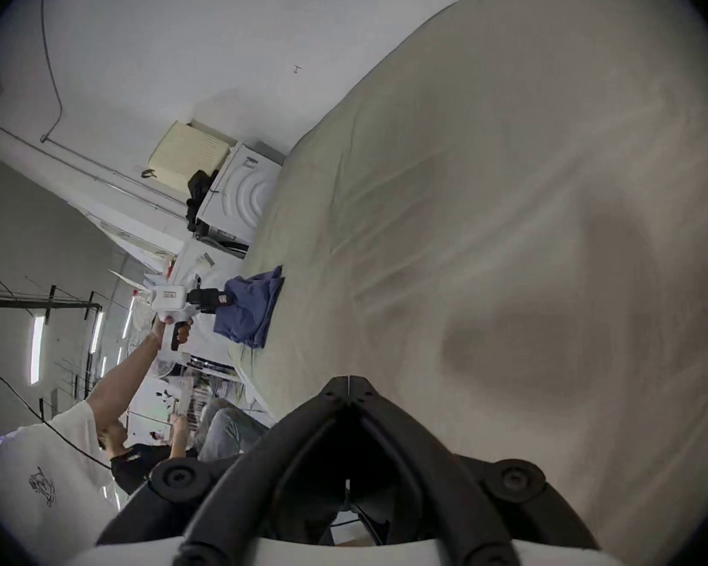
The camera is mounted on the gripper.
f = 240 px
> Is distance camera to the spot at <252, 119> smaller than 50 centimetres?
No
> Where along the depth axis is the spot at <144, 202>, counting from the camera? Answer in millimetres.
It's about 1488 millimetres away.
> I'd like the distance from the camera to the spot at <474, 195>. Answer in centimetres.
It's about 16.7 centimetres away.
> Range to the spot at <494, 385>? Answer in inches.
About 4.5 inches from the camera.
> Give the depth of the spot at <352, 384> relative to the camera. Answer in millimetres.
Roughly 99 millimetres.
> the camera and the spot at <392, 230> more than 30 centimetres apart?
No
